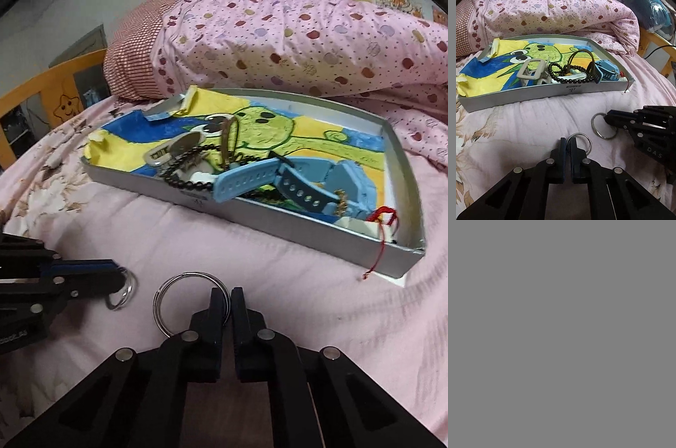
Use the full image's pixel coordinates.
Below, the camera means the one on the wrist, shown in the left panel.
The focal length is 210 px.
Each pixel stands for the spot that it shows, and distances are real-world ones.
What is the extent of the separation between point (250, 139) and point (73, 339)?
0.26 m

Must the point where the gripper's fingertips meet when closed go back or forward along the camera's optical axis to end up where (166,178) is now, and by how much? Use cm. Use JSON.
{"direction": "forward", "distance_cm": 1.9}

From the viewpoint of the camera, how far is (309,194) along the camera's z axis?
0.12 metres

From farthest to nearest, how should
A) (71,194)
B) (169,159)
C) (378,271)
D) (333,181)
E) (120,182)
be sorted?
(71,194) → (120,182) → (169,159) → (333,181) → (378,271)

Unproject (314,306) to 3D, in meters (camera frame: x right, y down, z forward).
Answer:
(0.052, 0.047, 0.107)

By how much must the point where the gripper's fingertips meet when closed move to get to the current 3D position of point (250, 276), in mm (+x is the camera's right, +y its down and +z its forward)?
(14, -14, 0)

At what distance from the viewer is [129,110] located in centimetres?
43.7

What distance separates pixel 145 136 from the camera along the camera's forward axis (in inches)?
11.09

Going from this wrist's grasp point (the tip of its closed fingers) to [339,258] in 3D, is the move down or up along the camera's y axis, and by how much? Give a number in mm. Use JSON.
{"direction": "up", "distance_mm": 25}

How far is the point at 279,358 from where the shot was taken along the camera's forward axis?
0.06 m

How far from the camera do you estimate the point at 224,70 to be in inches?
11.55

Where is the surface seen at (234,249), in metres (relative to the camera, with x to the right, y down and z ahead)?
(0.007, 0.017, 0.141)

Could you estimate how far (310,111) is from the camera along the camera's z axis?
0.27 m

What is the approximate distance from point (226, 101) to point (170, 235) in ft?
0.90

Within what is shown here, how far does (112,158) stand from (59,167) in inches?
5.81

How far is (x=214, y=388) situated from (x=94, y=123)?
0.51 meters

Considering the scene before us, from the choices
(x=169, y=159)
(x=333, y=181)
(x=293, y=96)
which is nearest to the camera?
(x=333, y=181)

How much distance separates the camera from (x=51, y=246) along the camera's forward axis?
0.516ft

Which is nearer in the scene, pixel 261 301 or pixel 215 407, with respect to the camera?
pixel 215 407

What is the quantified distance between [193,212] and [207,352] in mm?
114

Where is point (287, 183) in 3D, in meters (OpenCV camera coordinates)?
(0.041, -0.027, 0.132)

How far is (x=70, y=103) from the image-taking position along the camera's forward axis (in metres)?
0.42

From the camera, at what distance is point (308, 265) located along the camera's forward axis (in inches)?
4.94

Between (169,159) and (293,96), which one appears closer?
(169,159)

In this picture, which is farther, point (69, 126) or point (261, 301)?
point (69, 126)

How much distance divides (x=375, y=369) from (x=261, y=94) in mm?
364

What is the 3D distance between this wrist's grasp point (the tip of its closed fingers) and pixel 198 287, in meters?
0.02
